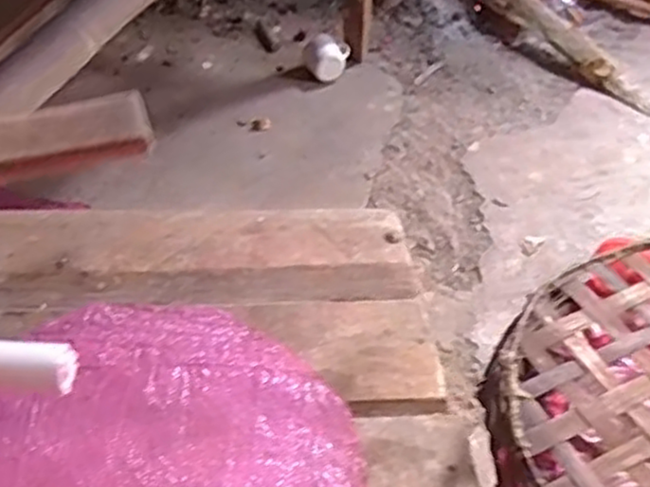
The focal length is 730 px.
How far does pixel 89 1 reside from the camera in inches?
38.56

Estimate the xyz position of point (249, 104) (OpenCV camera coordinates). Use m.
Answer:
(-0.157, -0.282, 1.548)

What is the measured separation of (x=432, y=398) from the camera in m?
0.621

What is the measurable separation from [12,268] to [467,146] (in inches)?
39.49

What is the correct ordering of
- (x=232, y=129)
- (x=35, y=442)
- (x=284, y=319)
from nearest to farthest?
(x=35, y=442)
(x=284, y=319)
(x=232, y=129)

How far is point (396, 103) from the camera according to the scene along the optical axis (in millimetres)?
1568

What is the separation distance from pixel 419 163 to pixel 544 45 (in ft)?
1.925

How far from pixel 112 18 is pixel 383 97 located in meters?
0.710

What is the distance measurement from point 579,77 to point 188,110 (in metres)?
0.847

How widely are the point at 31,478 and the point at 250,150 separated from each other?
0.945m

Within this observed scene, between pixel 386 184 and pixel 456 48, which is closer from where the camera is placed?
pixel 386 184

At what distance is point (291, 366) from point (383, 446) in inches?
4.17

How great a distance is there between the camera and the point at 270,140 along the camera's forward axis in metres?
1.437

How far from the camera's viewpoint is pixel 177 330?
653mm

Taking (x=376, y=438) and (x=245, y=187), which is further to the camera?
(x=245, y=187)

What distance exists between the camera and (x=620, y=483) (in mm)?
543

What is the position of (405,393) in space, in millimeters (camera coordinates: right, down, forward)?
(68, 128, 622)

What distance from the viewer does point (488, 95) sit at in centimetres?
163.8

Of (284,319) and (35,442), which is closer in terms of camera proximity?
(35,442)

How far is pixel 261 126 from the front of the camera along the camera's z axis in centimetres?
146.4

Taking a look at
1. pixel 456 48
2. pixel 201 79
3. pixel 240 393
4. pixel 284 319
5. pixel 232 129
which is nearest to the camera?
pixel 240 393

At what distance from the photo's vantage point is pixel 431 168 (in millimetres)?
1424

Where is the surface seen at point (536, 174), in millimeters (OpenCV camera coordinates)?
(385, -122, 1397)
